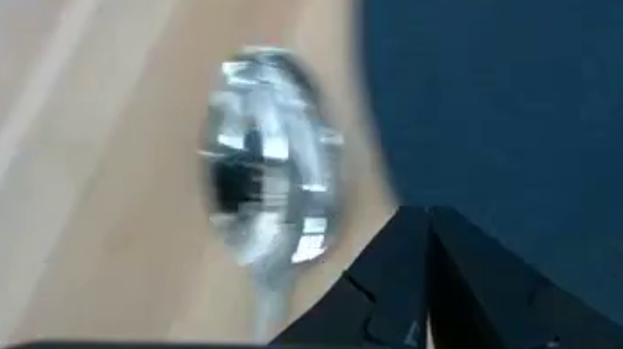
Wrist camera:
Operator: Quick check: width of the shiny metal spoon near (271,142)?
Robot: Looks like 0.041m.
Operator: Distance of the shiny metal spoon near (271,142) from the lens?
Robot: The shiny metal spoon near (271,142) sits about 0.180m away.
